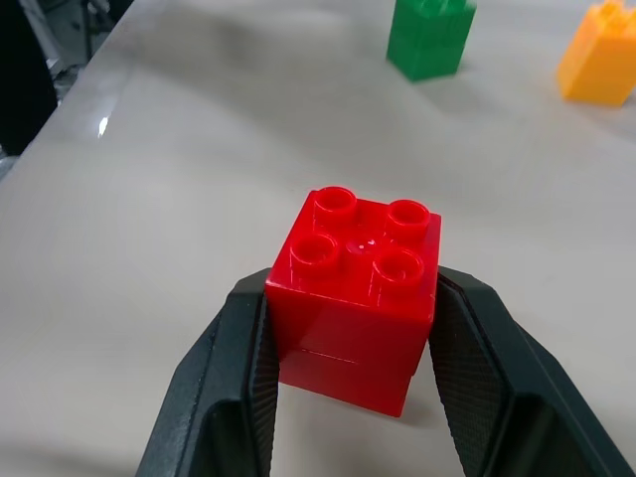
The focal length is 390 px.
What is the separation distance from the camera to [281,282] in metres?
0.075

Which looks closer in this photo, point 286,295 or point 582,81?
point 286,295

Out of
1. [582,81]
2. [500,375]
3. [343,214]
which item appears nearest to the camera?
[500,375]

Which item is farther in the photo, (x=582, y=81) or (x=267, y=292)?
(x=582, y=81)

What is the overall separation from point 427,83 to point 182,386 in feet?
0.671

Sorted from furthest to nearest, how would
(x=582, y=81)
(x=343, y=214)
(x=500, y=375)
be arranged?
(x=582, y=81)
(x=343, y=214)
(x=500, y=375)

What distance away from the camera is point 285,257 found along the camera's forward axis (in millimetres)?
81

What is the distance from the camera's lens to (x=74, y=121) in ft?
0.620

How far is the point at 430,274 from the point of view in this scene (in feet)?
0.254

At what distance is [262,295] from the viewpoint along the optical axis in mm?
78

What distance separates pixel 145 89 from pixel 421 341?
0.654 ft

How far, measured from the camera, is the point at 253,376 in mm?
62

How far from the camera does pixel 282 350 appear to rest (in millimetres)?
86

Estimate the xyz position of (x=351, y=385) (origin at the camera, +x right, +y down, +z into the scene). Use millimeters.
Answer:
(9, 33, 88)

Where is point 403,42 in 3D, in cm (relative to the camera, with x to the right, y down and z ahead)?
(4.9, -10.5, 20.8)

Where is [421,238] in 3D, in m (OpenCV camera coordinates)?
(0.023, 0.000, 0.084)

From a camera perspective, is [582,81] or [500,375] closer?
[500,375]

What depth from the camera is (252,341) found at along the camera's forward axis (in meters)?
0.066

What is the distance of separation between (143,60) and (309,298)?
0.214 metres

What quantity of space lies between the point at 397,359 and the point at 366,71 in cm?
18.5

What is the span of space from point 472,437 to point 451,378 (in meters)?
0.012

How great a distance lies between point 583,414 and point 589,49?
0.201 meters

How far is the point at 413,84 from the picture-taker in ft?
0.697
